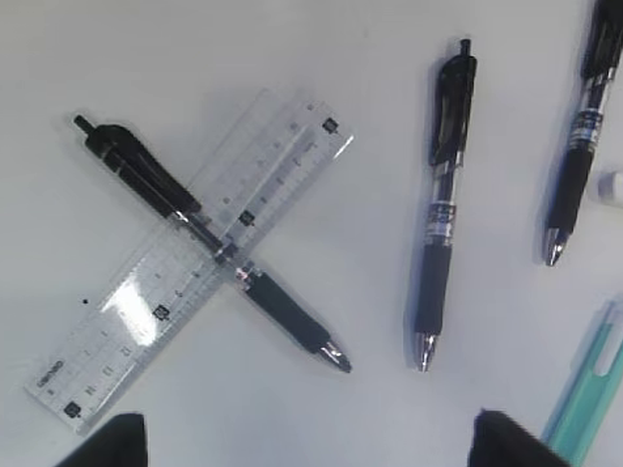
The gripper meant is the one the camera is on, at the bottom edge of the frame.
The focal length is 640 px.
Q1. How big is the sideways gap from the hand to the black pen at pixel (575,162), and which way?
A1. 12.1 cm to the right

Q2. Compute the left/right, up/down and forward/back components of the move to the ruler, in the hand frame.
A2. 1.1 cm to the left, 3.2 cm up and 17.2 cm forward

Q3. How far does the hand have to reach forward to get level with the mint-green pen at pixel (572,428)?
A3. approx. 14.1 cm

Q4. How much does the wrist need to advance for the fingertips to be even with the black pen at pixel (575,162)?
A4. approx. 19.2 cm

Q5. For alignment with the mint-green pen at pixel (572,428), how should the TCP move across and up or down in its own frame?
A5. 11.6 cm to the right and 8.5 cm down

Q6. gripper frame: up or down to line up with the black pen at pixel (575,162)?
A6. up

